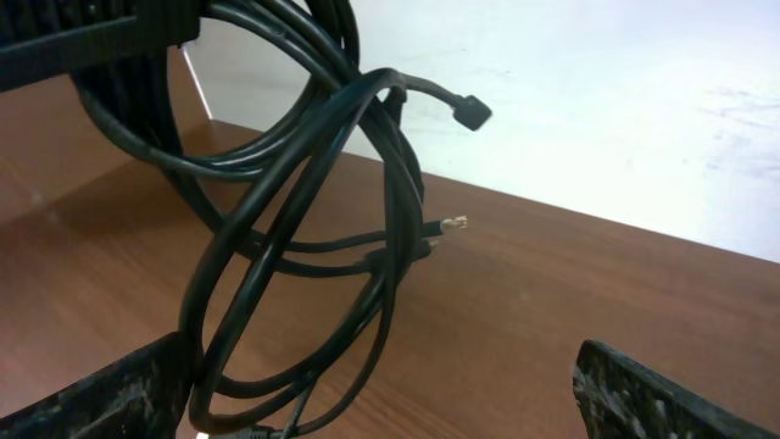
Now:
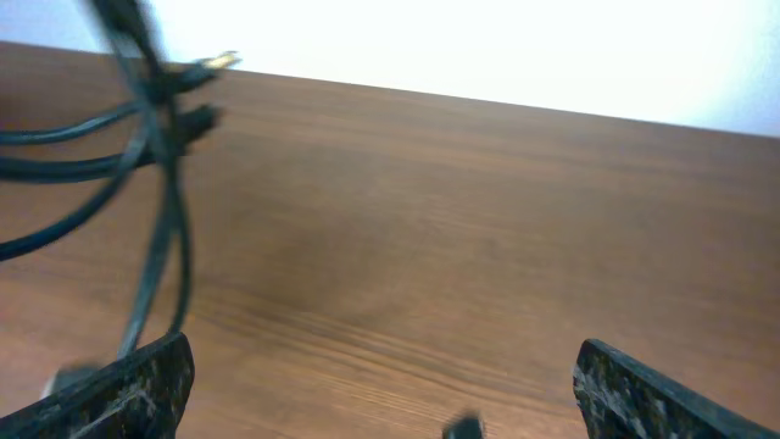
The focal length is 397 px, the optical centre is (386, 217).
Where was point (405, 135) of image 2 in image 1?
[552, 253]
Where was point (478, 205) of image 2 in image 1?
[629, 344]
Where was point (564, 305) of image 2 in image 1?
out of view
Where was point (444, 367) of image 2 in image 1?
out of view
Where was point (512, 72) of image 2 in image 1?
[680, 207]
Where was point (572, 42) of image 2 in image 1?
[762, 187]
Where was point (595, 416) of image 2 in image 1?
on the gripper
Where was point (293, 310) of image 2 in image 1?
[421, 409]
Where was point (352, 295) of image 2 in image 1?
[482, 411]
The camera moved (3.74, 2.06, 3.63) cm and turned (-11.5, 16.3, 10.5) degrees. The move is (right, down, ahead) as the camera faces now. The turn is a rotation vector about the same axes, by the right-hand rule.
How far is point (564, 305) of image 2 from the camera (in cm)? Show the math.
Same point in image 1: out of view, so can't triangulate
Depth by eye ≈ 38.5 cm
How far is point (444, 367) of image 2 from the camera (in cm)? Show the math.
Same point in image 1: out of view, so can't triangulate
Depth by eye ≈ 35.2 cm
